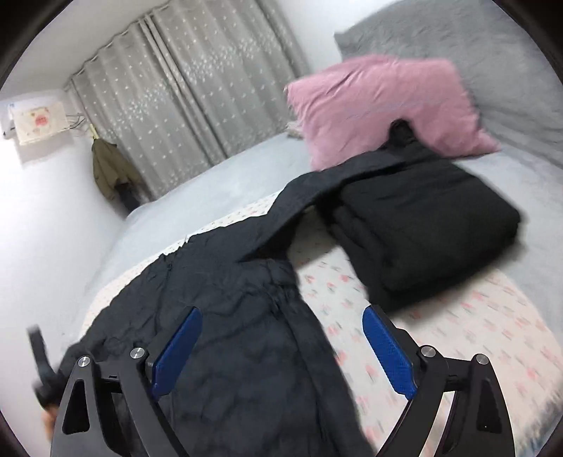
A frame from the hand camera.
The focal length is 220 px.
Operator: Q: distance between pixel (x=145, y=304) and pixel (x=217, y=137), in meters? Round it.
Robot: approx. 2.41 metres
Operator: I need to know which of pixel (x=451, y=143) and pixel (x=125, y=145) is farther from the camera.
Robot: pixel (x=125, y=145)
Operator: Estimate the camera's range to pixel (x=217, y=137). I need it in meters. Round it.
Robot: approx. 2.34 metres
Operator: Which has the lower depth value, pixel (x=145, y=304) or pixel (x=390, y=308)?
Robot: pixel (x=390, y=308)
